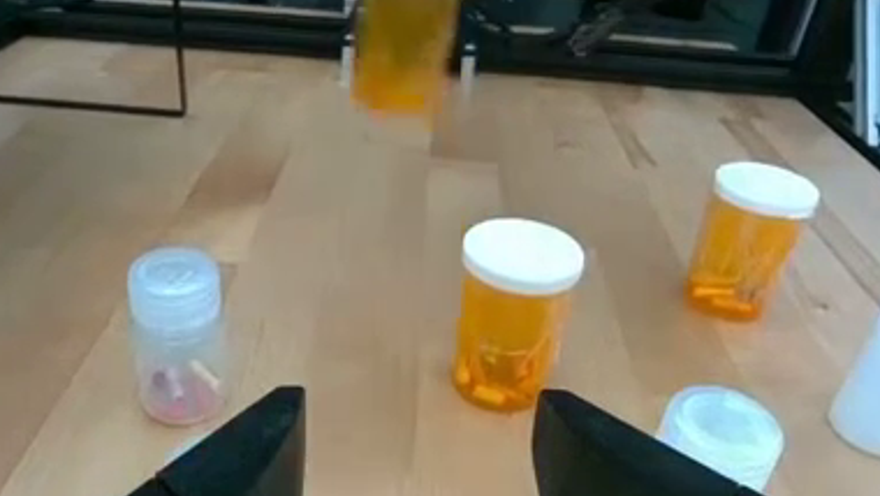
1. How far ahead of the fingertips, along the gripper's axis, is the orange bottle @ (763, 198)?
~23.6 centimeters
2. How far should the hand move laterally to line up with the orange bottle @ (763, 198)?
Right: 17.3 centimeters
